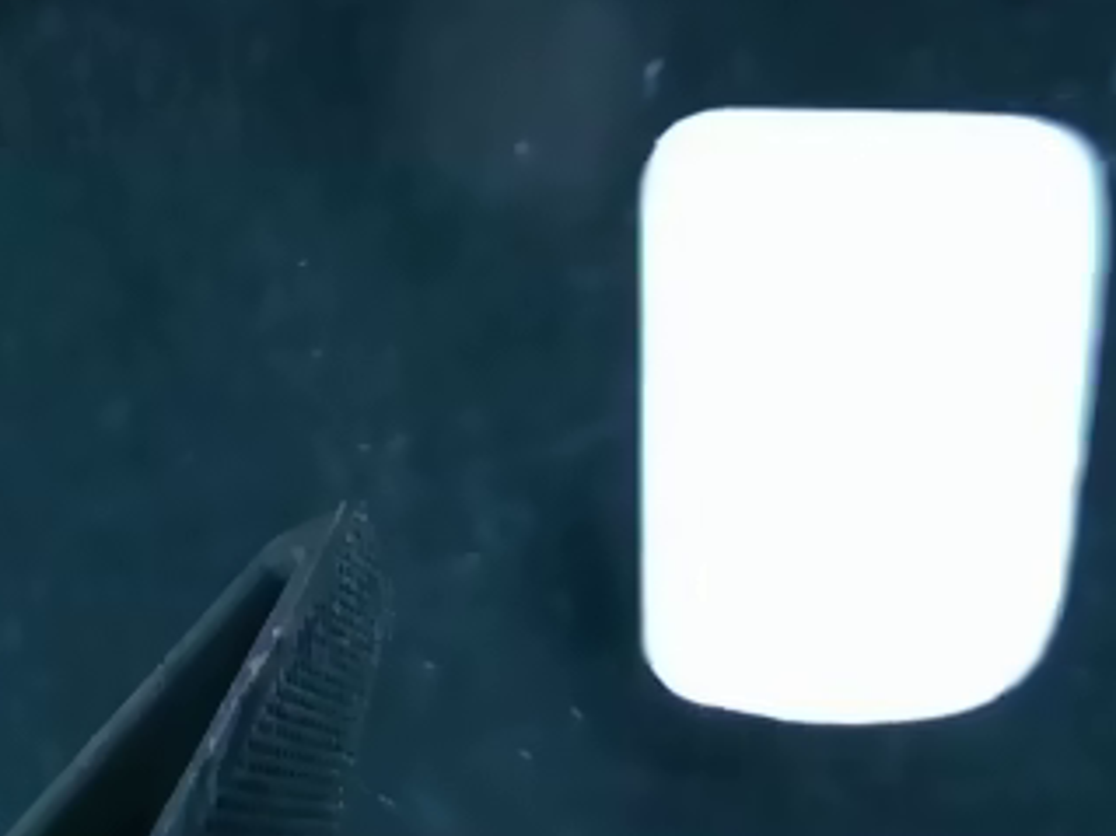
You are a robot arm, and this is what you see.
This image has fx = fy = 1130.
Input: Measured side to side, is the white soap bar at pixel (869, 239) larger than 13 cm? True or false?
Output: False.
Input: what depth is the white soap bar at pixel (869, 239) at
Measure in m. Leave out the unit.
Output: 0.145
